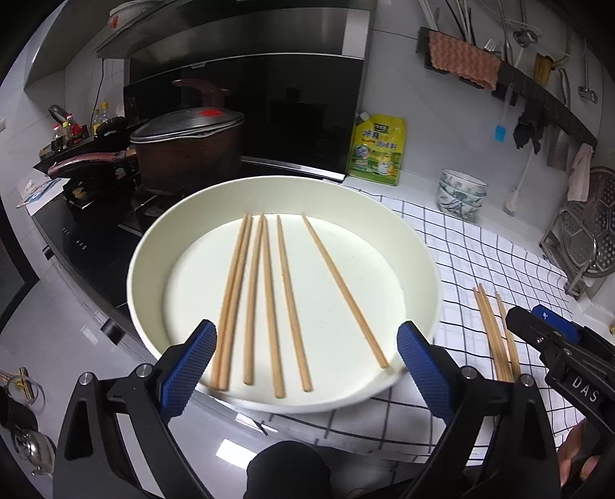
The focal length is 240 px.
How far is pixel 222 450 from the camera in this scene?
1.951ft

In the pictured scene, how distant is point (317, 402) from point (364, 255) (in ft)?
0.61

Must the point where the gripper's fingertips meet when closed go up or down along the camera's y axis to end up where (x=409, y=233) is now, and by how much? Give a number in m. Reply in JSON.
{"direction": "up", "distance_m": 0.062}

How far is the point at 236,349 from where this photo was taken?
18.1 centimetres

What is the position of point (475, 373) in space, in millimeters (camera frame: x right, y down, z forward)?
(60, 42, 61)

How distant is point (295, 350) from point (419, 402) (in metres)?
0.13

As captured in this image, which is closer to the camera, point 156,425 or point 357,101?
point 156,425

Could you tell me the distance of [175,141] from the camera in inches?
9.57

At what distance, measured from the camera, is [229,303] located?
209 mm

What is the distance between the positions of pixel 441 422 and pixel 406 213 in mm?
368

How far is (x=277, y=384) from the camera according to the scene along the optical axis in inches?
6.32

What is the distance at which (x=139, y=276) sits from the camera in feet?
0.55

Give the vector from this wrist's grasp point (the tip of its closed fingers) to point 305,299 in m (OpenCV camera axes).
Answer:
(-0.002, 0.007, 0.101)

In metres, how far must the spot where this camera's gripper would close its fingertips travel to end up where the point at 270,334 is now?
0.08

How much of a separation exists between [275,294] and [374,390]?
0.463ft

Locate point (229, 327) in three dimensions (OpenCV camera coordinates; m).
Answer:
(-0.068, 0.061, 0.191)

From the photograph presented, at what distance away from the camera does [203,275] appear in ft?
0.78

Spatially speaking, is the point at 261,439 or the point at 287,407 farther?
the point at 261,439

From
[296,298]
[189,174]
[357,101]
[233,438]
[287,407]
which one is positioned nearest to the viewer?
[287,407]

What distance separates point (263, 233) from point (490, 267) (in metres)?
0.41

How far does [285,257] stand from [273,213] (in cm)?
9.2

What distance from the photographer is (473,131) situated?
1.347ft

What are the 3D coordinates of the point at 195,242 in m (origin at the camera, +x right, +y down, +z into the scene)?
(-0.141, -0.019, 0.274)

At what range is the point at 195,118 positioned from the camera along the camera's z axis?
256 mm

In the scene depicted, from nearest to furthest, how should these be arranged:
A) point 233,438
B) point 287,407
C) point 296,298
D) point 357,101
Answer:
point 287,407 < point 296,298 < point 357,101 < point 233,438

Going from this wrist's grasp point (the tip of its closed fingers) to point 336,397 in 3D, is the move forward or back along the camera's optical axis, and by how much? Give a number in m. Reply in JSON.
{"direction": "forward", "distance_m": 0.028}

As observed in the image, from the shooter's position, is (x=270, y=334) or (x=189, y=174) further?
(x=189, y=174)
